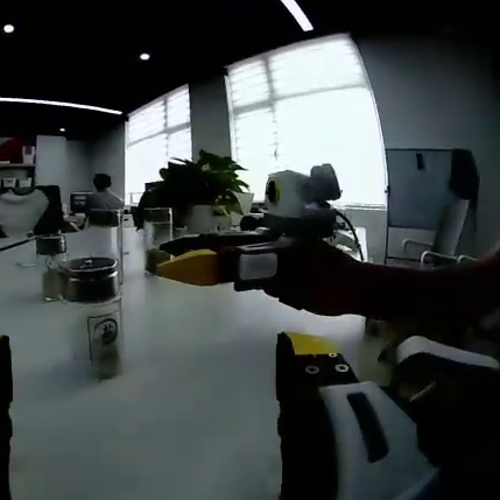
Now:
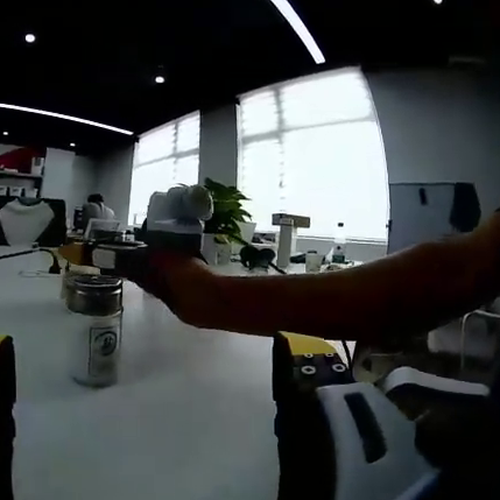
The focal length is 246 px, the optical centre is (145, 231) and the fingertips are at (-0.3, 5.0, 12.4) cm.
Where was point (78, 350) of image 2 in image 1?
[78, 341]
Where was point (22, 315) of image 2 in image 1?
[20, 308]
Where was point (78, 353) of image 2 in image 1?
[78, 344]
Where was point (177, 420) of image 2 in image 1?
[186, 411]
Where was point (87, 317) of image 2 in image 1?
[84, 305]
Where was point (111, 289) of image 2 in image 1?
[106, 272]
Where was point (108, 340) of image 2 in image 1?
[109, 328]
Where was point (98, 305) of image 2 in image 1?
[94, 292]
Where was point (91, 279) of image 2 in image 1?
[84, 263]
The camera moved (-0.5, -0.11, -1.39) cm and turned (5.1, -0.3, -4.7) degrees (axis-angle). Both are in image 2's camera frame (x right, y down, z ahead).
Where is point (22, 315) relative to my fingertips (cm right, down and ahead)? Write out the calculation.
Match in image 1: (20, 308)
Lens distortion: significant, but it mostly cancels in the depth
Corrected for the turn = (20, 308) rotated by (-5.1, 0.3, 4.7) degrees = (11, 322)
Parallax in x = 11 - 22 = -11 px
Pixels from centre = 11 - 145 = -134 px
Depth = (focal length * move right - pixels from centre * move ahead) / parallax = (246 * (-0.5) - (-134) * (-1.39)) / (-11) = (-123 - 186.26) / (-11) = -309.26 / (-11) = 28.1 cm
Right of the camera ~ -16.2 cm
Down from the camera ~ 11.1 cm
Offset = (right, down, depth) - fingertips = (-16.2, 11.1, 28.1) - (-0.3, 5.0, 12.4) = (-15.9, 6.1, 15.7) cm
Is that point where the fingertips would close? no
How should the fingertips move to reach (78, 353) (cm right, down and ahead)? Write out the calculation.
Match in image 1: (78, 344)
Lens distortion: too large to triangulate
Estimated depth ~ 16.5 cm
Right of the camera ~ -5.1 cm
Down from the camera ~ 9.3 cm
Offset = (right, down, depth) - fingertips = (-5.1, 9.3, 16.5) - (-0.3, 5.0, 12.4) = (-4.8, 4.3, 4.1) cm
Is that point where the fingertips would close? no
